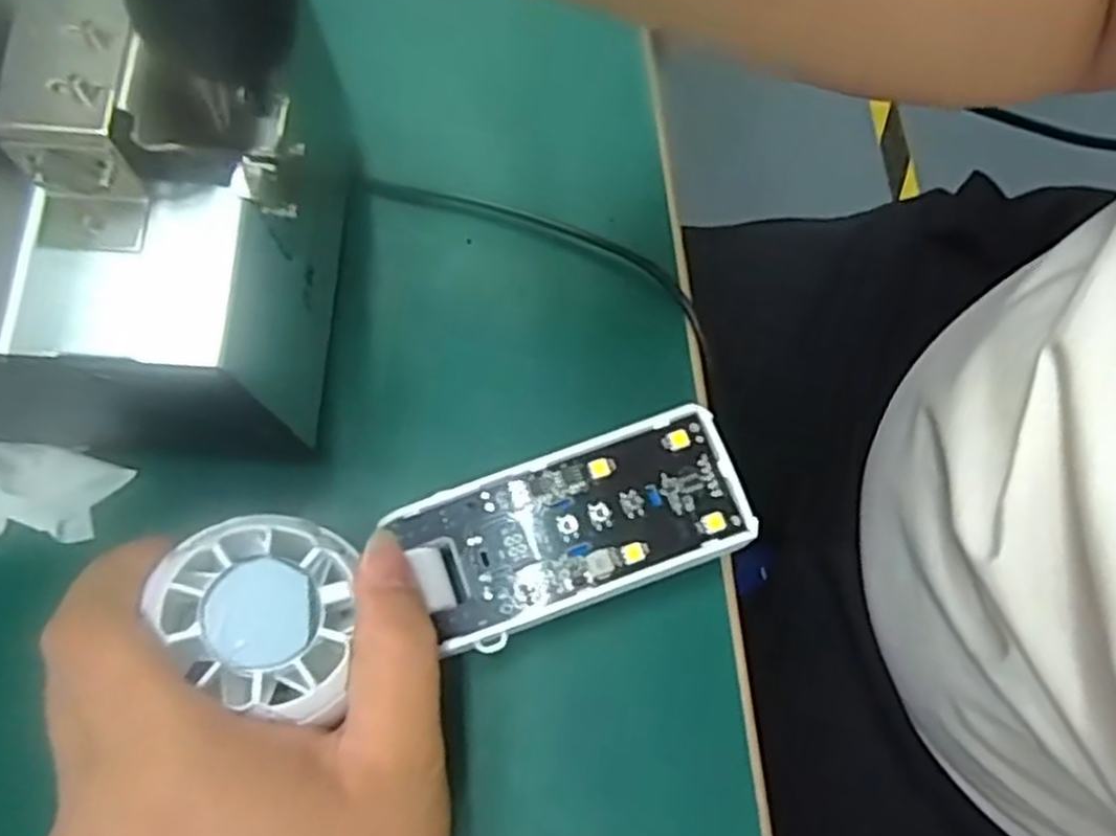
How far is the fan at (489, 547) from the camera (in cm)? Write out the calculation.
Edges: (164, 648), (748, 500)
Real size ~ 16.9 cm
Apparent size = sqrt((748 - 164)**2 + (648 - 500)**2) = 602 px
Focal length ~ 830 px
Distance from the camera = focal length * real size / apparent size = 830 * 16.9 / 602 = 23.3 cm
